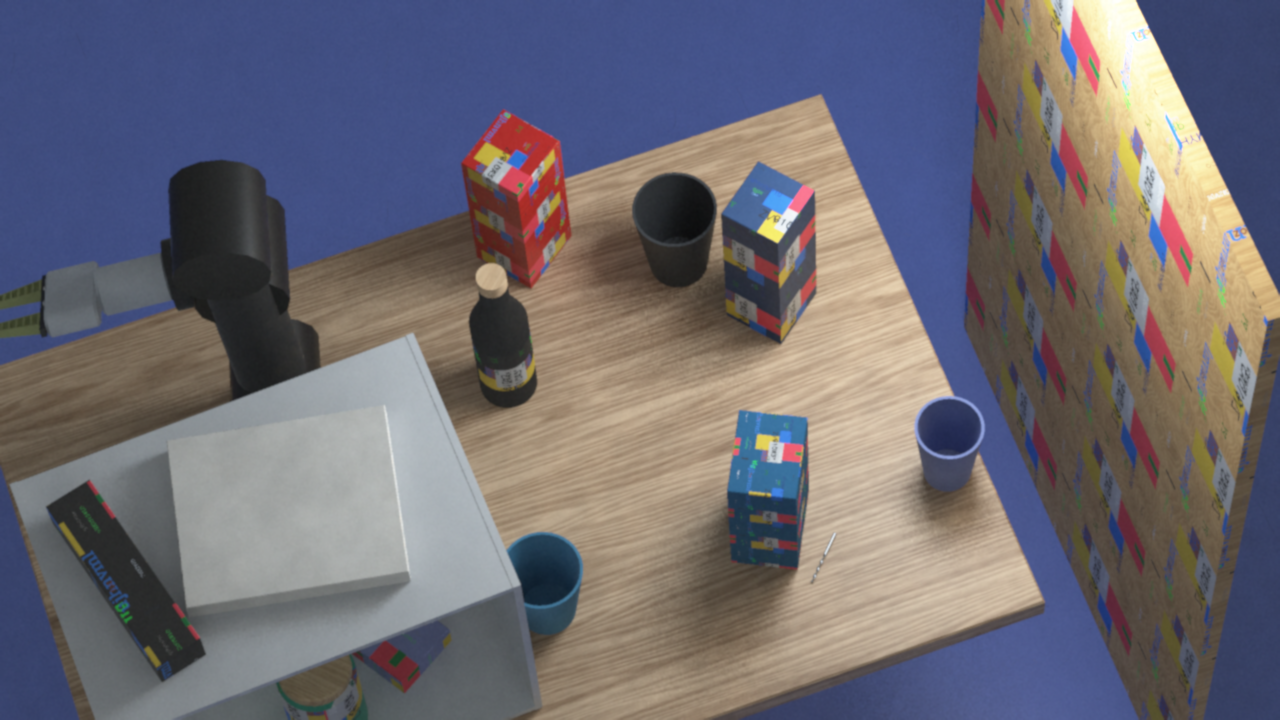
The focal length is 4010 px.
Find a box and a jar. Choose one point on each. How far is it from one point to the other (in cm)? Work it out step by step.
Box: at (769, 252), depth ≈ 399.1 cm
Jar: at (325, 693), depth ≈ 384.8 cm
Offset in the image plane ≈ 60.7 cm
Depth offset = 399.1 − 384.8 = 14.3 cm
Distance = √(offset in the image plane² + depth offset²) = √(60.7² + 14.3²) = 62.4 cm
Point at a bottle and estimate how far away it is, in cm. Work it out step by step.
Location: (501, 341)
Edges: (472, 340), (529, 330)
Apparent size = √((529 − 472)² + (340 − 330)²) = 58 px
True size ≈ 5.8 cm
Depth = focal length × true size / apparent size = 4010 × 5.8 / 58 = 401.0 cm
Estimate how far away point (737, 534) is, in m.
3.98
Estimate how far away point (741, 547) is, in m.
4.01
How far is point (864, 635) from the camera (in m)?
4.00
